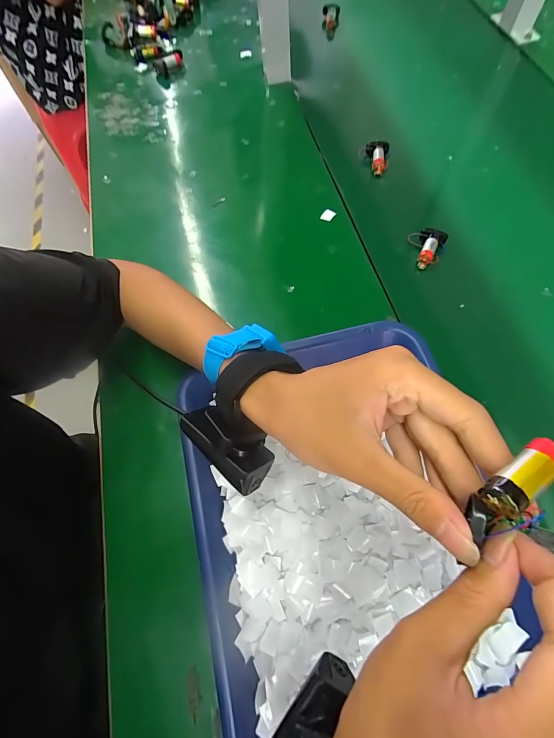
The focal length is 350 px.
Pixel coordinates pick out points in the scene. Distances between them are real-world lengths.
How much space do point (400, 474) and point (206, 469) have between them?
0.20m

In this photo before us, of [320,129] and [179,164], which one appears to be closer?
[179,164]

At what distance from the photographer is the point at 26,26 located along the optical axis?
88.8 cm

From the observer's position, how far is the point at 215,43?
659mm

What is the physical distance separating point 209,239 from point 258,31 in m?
0.51

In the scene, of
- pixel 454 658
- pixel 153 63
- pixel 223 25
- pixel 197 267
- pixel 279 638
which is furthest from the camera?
pixel 223 25

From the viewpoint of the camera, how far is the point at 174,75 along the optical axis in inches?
24.76

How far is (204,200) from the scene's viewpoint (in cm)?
48.8

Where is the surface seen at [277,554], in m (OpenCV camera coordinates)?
(0.001, 0.154, 0.291)

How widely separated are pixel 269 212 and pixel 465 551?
1.476ft

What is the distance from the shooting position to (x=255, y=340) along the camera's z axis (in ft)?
0.82

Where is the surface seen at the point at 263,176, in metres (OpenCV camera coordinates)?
(-0.019, -0.280, 0.512)

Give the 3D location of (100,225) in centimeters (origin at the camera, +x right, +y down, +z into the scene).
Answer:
(-23.4, -19.1, 46.6)

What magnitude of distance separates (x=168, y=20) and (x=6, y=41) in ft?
1.80

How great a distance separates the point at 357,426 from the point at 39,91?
137.5cm

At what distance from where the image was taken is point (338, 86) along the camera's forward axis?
60.5 cm

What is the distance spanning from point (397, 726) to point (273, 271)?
0.40 meters

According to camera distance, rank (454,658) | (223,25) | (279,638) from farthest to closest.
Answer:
(223,25), (279,638), (454,658)

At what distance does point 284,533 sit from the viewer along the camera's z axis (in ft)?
0.99

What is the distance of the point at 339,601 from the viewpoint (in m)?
0.28

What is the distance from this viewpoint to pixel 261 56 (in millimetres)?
630

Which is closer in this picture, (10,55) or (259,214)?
(259,214)

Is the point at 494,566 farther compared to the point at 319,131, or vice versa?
the point at 319,131
